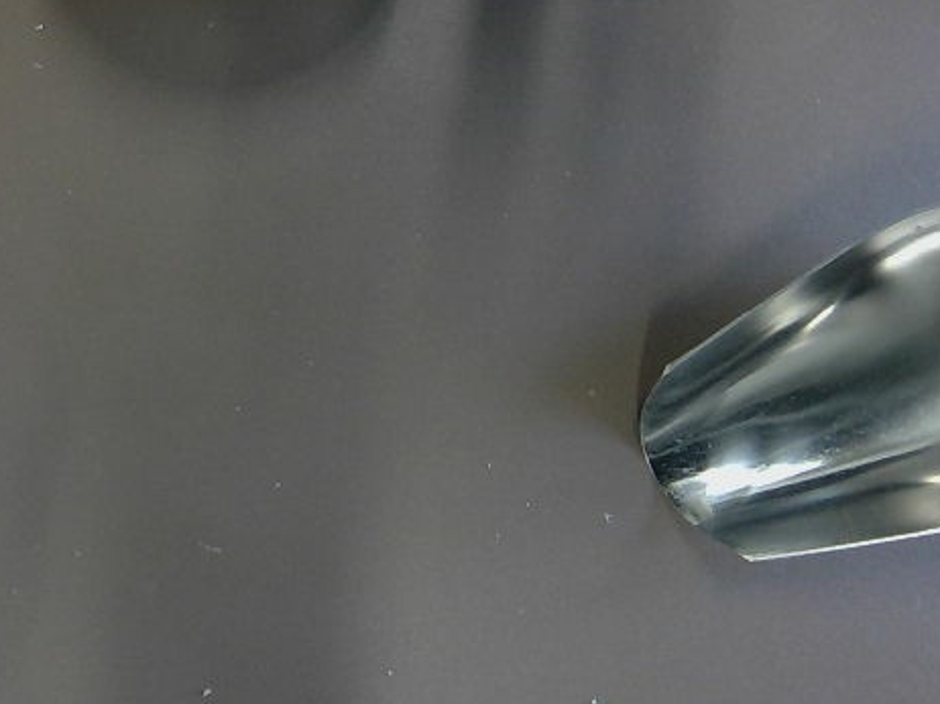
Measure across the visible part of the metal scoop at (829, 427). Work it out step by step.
Physical span ~ 9.0 cm
Endpoints: (803, 275), (850, 546)
Span in the image = sqrt((850 - 803)**2 + (546 - 275)**2) = 275 px
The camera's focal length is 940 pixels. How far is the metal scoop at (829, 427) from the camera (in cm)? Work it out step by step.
Depth = focal length * physical span / span in the image = 940 * 9.0 / 275 = 30.8 cm
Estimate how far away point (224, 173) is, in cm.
34.3
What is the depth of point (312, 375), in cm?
33.6
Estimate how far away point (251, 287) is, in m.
0.340
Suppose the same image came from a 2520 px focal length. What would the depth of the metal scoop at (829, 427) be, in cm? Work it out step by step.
Depth = focal length * physical span / span in the image = 2520 * 9.0 / 275 = 82.5 cm
